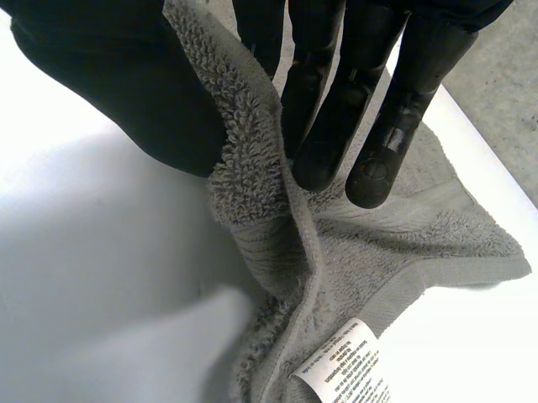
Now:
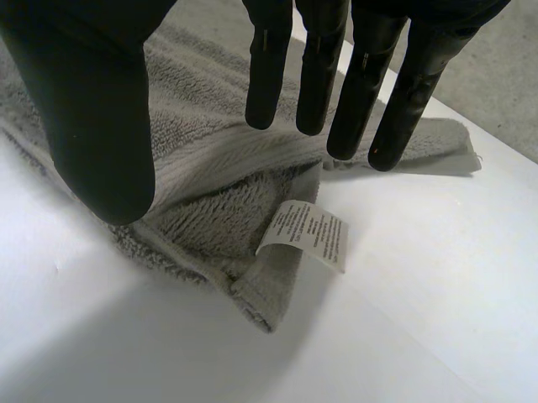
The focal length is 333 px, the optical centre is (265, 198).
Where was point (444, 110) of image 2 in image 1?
[523, 199]
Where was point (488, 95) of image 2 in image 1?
out of view
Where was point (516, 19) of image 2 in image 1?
out of view
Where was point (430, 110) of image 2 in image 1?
[510, 196]
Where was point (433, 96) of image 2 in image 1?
[515, 181]
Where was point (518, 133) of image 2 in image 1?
out of view
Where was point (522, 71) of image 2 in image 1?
out of view
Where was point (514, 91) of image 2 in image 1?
out of view
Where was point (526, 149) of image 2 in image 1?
out of view
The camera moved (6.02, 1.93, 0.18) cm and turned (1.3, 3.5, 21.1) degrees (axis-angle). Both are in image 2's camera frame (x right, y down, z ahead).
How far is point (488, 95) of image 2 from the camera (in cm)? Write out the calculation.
Match in image 1: out of view, so can't triangulate
Depth by eye: about 55.4 cm
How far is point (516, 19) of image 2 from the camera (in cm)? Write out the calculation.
Match in image 1: out of view, so can't triangulate
Depth by eye: about 50.0 cm
